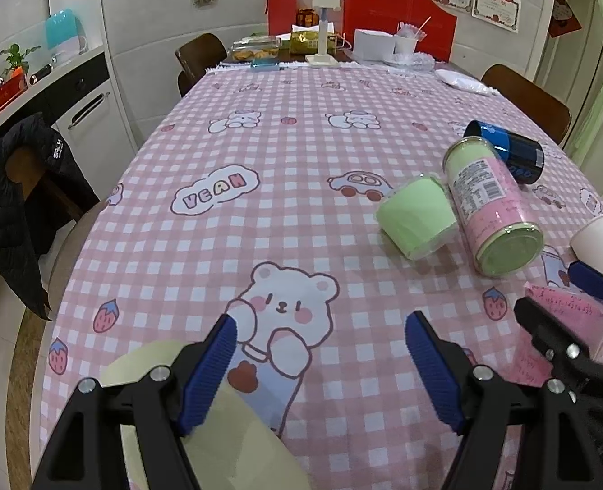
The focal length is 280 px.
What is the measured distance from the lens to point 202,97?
17.71 inches

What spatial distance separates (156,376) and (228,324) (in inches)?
1.70

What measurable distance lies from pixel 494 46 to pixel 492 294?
1.40 metres

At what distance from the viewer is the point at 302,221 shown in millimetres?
246

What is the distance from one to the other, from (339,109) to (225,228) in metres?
0.28

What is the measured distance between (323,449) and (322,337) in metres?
0.08

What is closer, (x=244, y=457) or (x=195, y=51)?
(x=244, y=457)

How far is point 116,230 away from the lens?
24.1 centimetres

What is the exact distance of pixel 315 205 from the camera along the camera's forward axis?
259mm

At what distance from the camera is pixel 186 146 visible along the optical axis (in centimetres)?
33.6

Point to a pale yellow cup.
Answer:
(237, 444)

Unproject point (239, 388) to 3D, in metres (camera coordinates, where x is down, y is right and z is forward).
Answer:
(0.091, -0.041, 0.158)

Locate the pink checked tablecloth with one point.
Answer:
(273, 196)

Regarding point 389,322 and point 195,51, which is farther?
point 195,51

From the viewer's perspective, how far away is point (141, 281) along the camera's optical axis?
0.21m

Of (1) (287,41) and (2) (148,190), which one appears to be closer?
(2) (148,190)

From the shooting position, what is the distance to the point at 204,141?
342mm

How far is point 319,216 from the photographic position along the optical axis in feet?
0.82

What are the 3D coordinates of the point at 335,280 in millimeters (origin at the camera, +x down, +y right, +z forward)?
(27, 26, 209)
